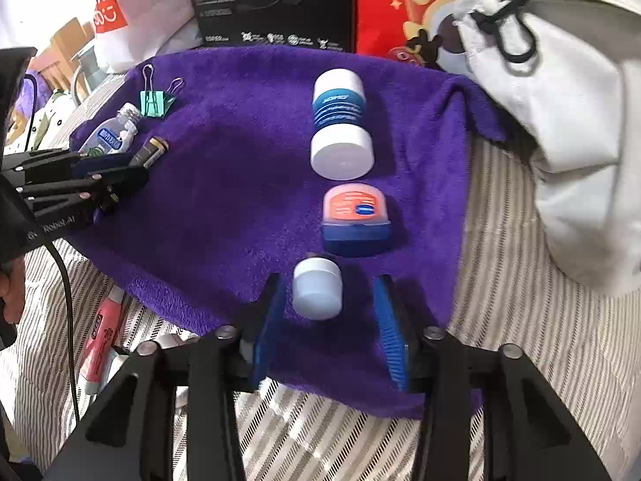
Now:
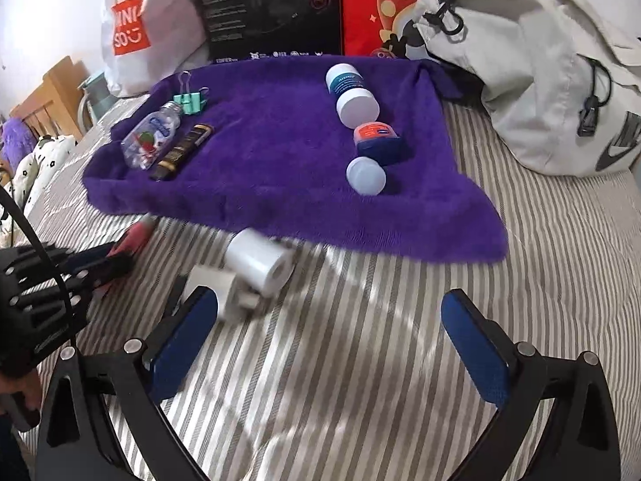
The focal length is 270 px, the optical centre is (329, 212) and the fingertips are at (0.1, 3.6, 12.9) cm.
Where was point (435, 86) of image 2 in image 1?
[469, 120]
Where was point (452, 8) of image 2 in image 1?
[520, 14]
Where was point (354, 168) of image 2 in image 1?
[302, 281]
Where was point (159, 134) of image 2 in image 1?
[109, 148]
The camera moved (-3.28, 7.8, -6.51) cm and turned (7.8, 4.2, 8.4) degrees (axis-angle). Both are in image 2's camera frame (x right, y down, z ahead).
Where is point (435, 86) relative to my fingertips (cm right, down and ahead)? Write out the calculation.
Match in image 1: (469, 120)
Lens distortion: too large to triangulate
Depth ≈ 25.6 cm
Right of the camera ≈ 11.6 cm
Down from the camera ≈ -13.9 cm
From the fingertips = (right, down, depth) − fingertips = (11.6, -13.9, 25.6) − (0.1, 3.6, 12.9) = (11.5, -17.5, 12.7) cm
Between the fingers? no
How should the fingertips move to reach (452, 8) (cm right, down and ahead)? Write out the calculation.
Match in image 1: (520, 14)
Lens distortion: too large to triangulate
Depth ≈ 16.3 cm
Right of the camera ≈ 10.5 cm
Down from the camera ≈ -17.4 cm
From the fingertips = (right, down, depth) − fingertips = (10.5, -17.4, 16.3) − (0.1, 3.6, 12.9) = (10.4, -21.0, 3.4) cm
Between the fingers? no
